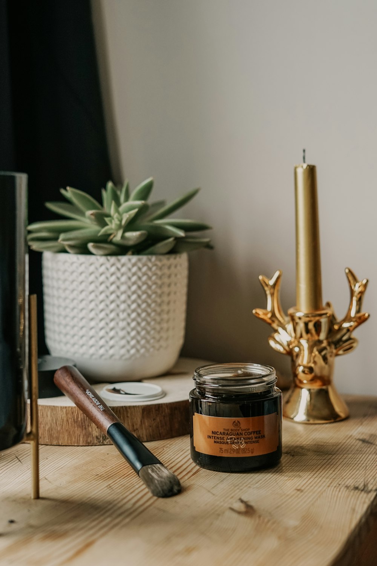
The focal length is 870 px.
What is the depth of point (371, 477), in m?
0.605
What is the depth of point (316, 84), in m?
0.787
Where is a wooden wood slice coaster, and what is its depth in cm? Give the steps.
Pixel: (129, 414)
Opposite edges: (39, 432), (187, 397)
Apparent span = sqrt((187 - 39)^2 + (432 - 397)^2) = 152 px
Actual span: about 11.9 cm
Distance from the camera = focal length * actual span / apparent span = 870 * 11.9 / 152 = 68.1 cm
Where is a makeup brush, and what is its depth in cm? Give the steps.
Pixel: (117, 432)
Opposite edges: (59, 369), (175, 494)
Apparent span = sqrt((175 - 59)^2 + (494 - 369)^2) = 171 px
Actual span: about 11.9 cm
Distance from the camera = focal length * actual span / apparent span = 870 * 11.9 / 171 = 60.5 cm
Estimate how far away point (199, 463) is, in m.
0.623
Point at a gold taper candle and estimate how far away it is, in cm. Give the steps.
Pixel: (307, 240)
Opposite edges: (304, 163), (309, 311)
Apparent span = sqrt((309 - 304)^2 + (311 - 163)^2) = 148 px
Actual span: about 12.4 cm
Distance from the camera = focal length * actual span / apparent span = 870 * 12.4 / 148 = 72.9 cm
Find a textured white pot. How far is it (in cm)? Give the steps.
Pixel: (116, 312)
Opposite edges: (45, 302), (185, 323)
Apparent span = sqrt((185 - 45)^2 + (323 - 302)^2) = 142 px
Actual span: about 12.2 cm
Distance from the camera = focal length * actual span / apparent span = 870 * 12.2 / 142 = 74.7 cm
